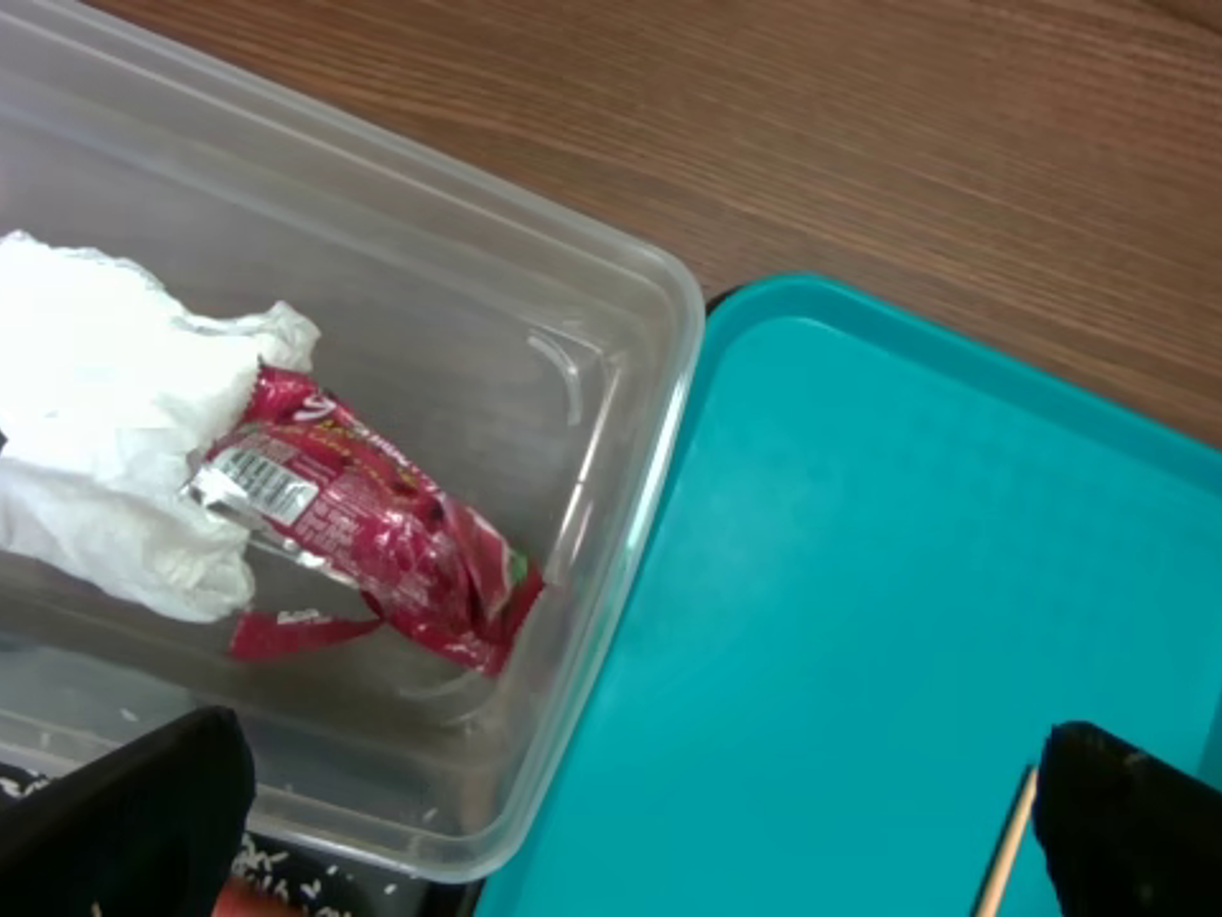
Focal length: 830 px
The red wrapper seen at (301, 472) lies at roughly 0.250 m from the camera.
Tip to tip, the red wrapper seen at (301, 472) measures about 0.121 m.
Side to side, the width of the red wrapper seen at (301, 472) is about 0.042 m.
